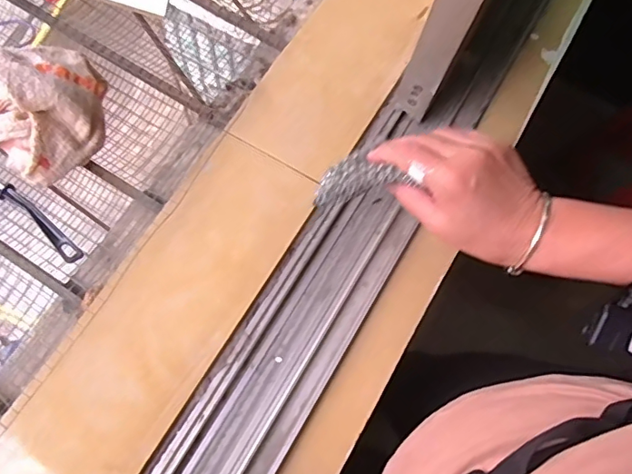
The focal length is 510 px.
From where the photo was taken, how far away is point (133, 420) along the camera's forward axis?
1.294ft

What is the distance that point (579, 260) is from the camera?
34.7cm

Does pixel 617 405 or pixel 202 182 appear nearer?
pixel 617 405

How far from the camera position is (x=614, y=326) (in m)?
0.34

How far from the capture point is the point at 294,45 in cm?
52.3

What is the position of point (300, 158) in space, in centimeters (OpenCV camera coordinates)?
(-1.5, -7.4, 48.2)

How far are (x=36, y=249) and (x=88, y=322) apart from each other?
3.97 inches

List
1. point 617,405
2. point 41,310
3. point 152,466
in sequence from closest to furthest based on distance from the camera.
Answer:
1. point 617,405
2. point 152,466
3. point 41,310

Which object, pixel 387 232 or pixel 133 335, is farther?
pixel 387 232

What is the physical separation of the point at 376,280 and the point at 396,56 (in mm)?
237

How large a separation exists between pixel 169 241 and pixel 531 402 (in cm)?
30.0

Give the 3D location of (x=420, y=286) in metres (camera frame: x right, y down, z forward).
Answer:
(0.089, 0.042, 0.444)

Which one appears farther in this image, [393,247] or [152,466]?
[393,247]

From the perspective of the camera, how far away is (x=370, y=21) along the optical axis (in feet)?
1.77

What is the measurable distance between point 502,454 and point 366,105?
33.0 centimetres

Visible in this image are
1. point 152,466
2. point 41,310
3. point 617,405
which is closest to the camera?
point 617,405

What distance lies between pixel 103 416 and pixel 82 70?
327 millimetres

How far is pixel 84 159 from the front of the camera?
462 millimetres

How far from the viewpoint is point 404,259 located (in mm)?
457

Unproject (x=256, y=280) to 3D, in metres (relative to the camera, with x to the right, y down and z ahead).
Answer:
(-0.052, 0.038, 0.444)

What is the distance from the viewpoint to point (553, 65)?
52.3 centimetres

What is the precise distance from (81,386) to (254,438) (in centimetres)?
14.4

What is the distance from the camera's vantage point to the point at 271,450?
40.1cm
